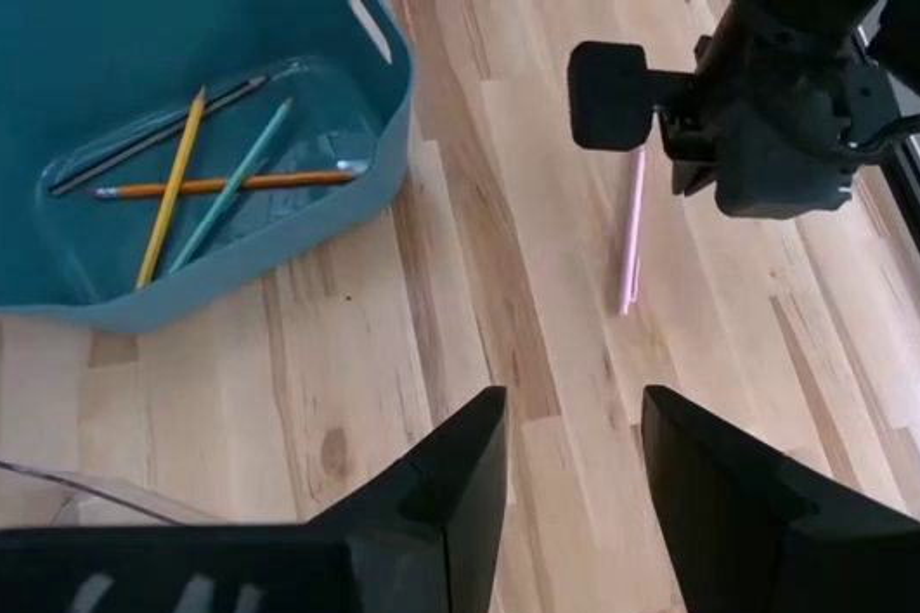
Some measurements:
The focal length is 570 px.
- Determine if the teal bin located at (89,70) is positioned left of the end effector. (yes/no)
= yes
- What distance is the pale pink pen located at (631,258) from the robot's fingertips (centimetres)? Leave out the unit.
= 33.5
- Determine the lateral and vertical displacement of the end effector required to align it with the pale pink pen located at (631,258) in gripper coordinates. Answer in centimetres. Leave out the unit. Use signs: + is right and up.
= (6.8, -5.7)
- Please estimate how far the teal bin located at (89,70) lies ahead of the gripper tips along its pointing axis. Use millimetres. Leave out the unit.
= 302
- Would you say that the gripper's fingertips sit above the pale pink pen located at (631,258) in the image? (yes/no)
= no
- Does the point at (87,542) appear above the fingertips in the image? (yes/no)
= no
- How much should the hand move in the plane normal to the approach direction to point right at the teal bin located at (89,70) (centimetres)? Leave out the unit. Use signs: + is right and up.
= (-29.9, 7.6)
